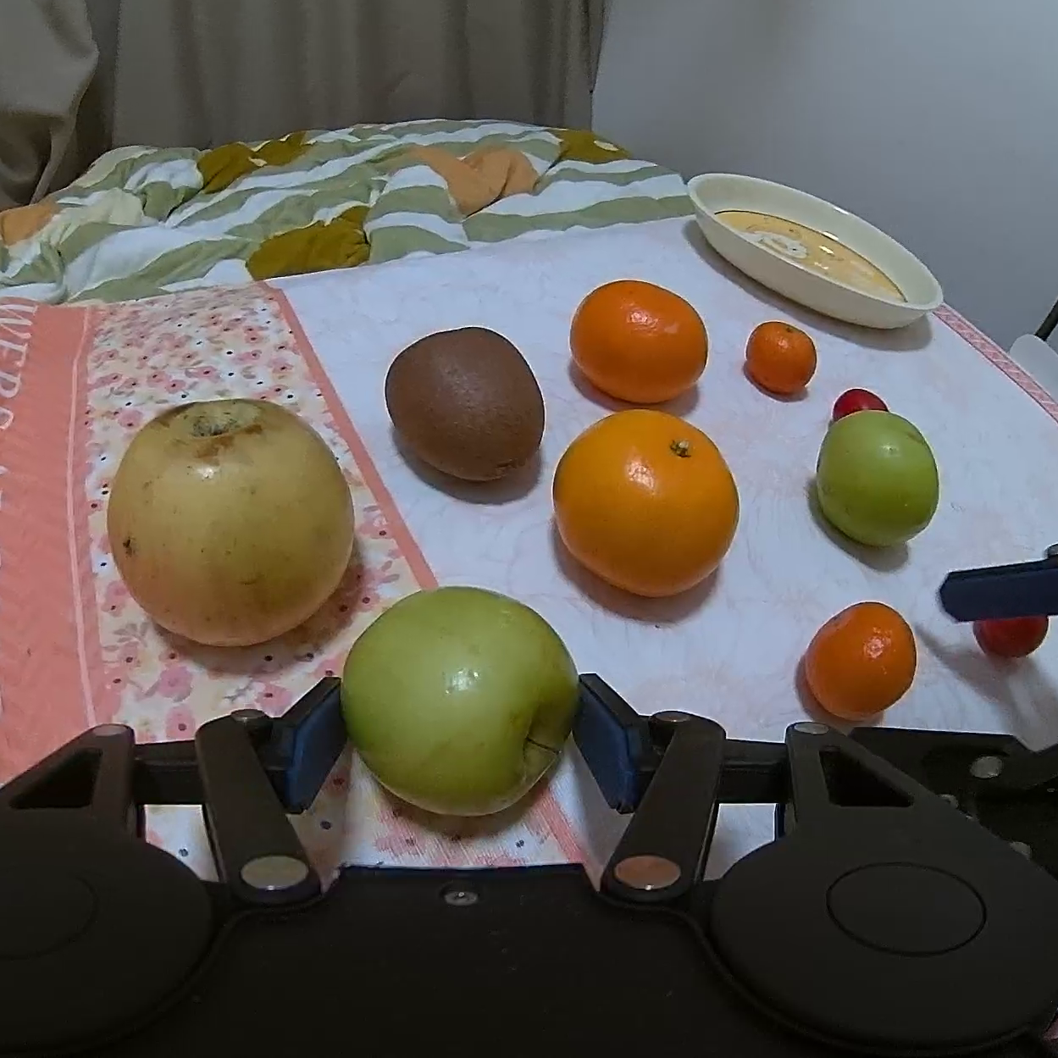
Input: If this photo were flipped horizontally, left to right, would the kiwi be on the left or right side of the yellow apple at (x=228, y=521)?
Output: left
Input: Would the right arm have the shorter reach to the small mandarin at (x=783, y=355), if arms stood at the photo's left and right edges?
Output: yes
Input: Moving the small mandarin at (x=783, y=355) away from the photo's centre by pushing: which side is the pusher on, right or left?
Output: left
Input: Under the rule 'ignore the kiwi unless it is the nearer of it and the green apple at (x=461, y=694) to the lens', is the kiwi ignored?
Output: yes
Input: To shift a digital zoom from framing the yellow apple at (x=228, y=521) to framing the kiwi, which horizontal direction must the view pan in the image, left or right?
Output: right
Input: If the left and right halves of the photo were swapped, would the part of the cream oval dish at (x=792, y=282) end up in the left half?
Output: yes
